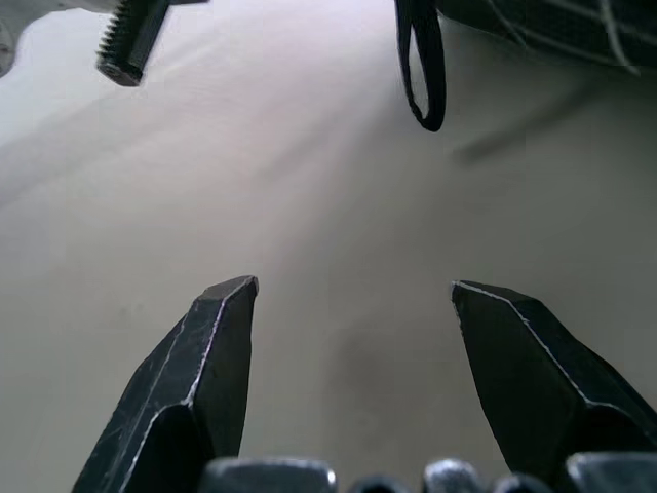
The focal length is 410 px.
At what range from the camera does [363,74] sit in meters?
0.20

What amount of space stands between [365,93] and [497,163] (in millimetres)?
76

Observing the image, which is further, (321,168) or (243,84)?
(243,84)

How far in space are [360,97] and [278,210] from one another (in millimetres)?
71

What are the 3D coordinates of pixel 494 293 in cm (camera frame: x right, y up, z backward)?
(3.5, -1.0, -8.3)

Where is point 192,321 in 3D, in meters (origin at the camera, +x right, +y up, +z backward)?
(-0.023, -0.013, -0.071)

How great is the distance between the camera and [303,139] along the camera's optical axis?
7.53 inches

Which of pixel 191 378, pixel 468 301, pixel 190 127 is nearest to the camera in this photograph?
pixel 191 378

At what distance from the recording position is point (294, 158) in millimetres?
186

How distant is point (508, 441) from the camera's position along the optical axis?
2.96 inches

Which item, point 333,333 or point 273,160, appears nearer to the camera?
point 333,333

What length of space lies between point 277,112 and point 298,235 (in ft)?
0.28

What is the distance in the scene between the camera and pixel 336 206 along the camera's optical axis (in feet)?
0.53

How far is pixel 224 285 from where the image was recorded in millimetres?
90

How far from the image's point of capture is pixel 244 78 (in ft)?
0.78

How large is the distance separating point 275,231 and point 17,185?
195 millimetres

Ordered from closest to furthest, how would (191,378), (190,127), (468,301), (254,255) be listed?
(191,378) < (468,301) < (254,255) < (190,127)

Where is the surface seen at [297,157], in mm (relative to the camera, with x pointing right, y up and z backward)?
(-12, 40, -186)

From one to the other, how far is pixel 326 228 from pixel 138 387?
0.337 ft

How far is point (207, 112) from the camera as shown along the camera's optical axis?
230 millimetres

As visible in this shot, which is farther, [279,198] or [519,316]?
[279,198]

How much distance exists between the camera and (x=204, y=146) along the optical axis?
21.3cm

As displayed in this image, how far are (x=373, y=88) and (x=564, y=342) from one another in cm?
15.7
